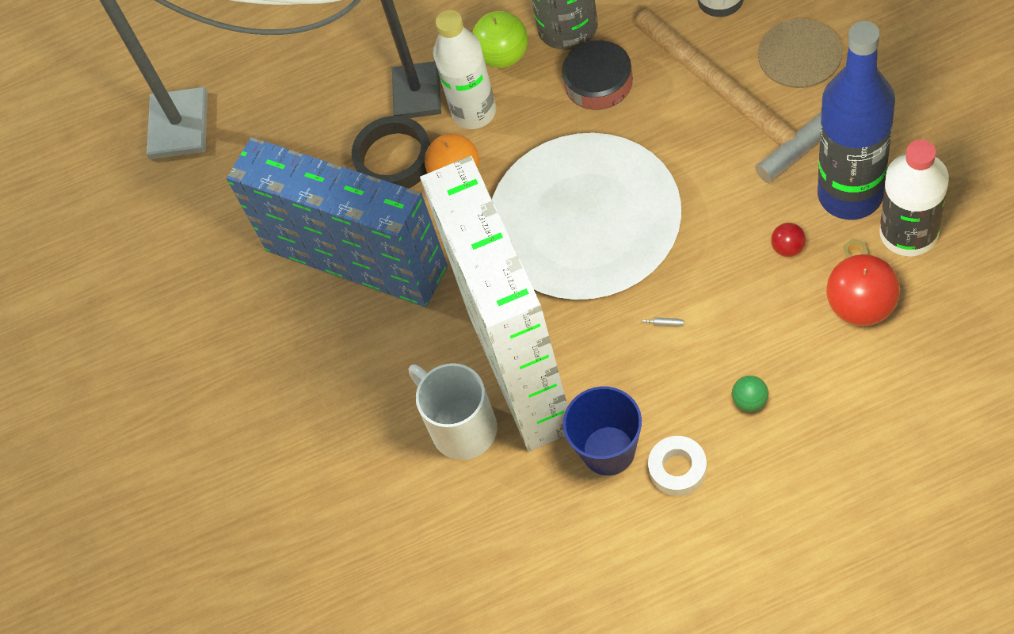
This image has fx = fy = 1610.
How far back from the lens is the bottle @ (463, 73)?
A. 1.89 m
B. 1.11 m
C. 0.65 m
A.
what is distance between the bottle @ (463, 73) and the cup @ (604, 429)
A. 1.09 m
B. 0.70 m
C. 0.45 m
C.
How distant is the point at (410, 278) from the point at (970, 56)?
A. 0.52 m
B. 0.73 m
B.
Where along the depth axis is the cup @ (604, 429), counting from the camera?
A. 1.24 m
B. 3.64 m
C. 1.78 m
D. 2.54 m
C.
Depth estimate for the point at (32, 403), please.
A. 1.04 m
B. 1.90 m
B.
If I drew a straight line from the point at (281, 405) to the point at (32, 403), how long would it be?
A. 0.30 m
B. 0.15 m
A.
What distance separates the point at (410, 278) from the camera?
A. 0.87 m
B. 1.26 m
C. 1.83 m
C.
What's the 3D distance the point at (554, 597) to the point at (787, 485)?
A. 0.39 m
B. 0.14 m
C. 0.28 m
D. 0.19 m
C.
